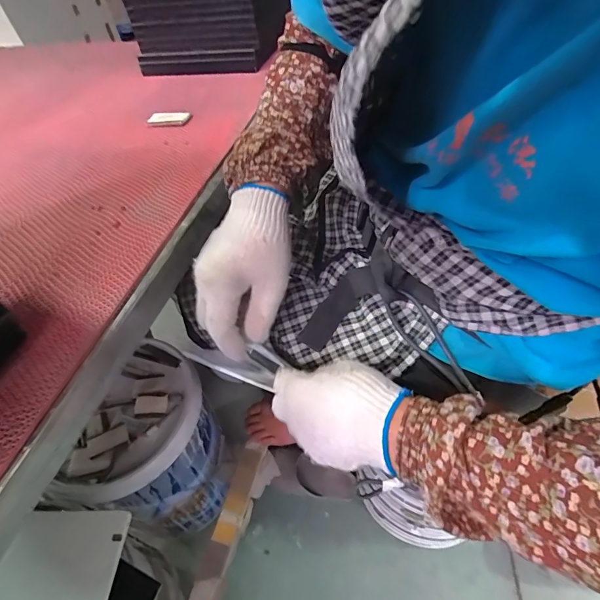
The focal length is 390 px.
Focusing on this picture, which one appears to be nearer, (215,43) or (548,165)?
(548,165)

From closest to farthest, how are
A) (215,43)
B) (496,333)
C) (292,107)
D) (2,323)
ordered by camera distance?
(2,323) → (496,333) → (292,107) → (215,43)

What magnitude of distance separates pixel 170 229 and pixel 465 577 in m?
0.85

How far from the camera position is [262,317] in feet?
1.15

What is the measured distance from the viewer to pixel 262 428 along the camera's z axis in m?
0.77

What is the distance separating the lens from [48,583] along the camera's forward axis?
43.3 cm

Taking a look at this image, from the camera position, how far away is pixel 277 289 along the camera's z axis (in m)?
0.35

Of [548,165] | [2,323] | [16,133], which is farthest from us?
[16,133]

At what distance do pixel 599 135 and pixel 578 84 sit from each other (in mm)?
20

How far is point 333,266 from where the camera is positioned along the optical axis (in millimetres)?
428

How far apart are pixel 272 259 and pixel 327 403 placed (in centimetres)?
13.1

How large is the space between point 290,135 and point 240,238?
0.11 metres

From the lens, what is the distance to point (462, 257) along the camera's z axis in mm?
302

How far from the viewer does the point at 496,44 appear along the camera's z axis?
16.3 centimetres

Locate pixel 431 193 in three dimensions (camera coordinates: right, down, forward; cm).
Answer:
(8.6, -6.9, 25.3)

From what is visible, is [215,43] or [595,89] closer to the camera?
[595,89]

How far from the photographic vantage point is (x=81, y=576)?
45.3cm

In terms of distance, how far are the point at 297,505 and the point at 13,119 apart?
2.965 ft

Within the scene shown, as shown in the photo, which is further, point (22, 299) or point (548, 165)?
point (22, 299)

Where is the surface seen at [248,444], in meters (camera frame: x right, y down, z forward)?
(-0.100, 0.281, 0.756)

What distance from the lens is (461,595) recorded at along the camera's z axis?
0.75 m

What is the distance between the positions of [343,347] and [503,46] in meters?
0.28

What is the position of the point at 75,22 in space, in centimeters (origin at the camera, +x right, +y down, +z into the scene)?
(-91.0, -112.5, 157.6)
